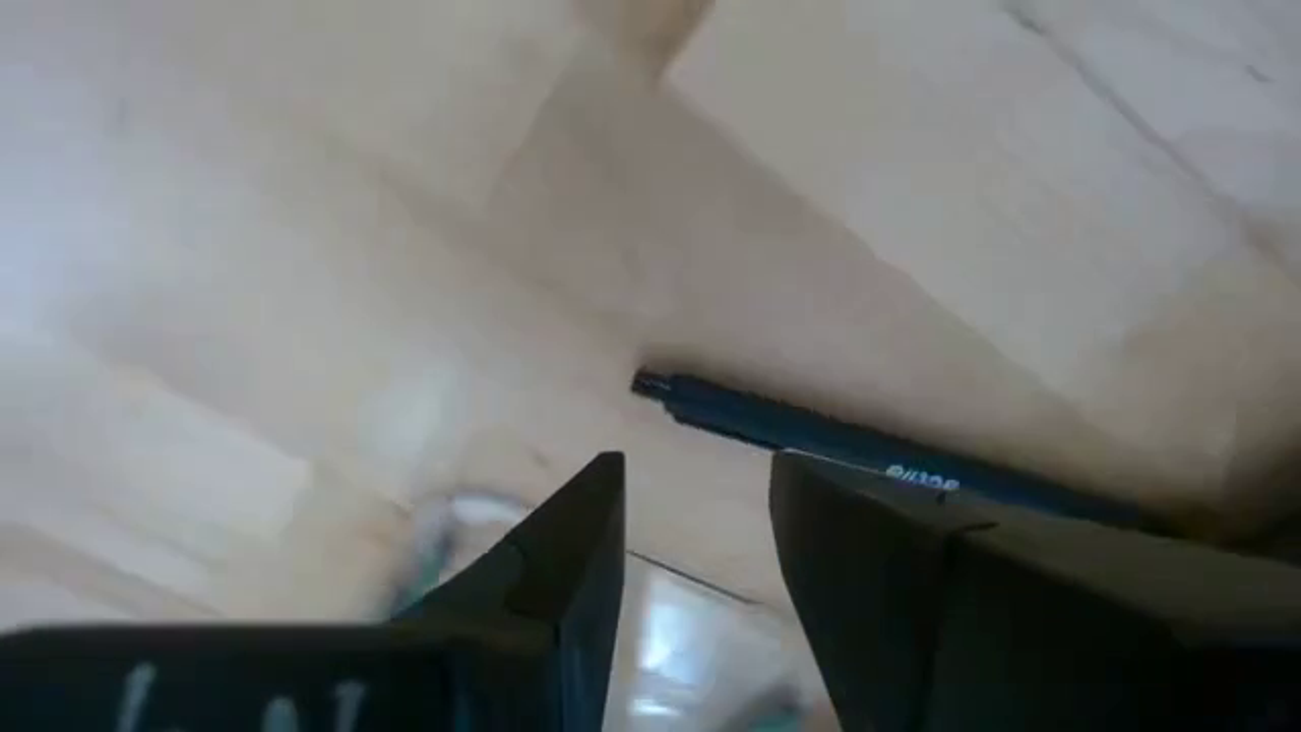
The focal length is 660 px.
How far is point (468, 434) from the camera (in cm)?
17.6
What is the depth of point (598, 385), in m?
0.162
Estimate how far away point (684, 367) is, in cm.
15.6
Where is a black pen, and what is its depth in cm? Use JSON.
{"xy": [816, 432], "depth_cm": 15.6}
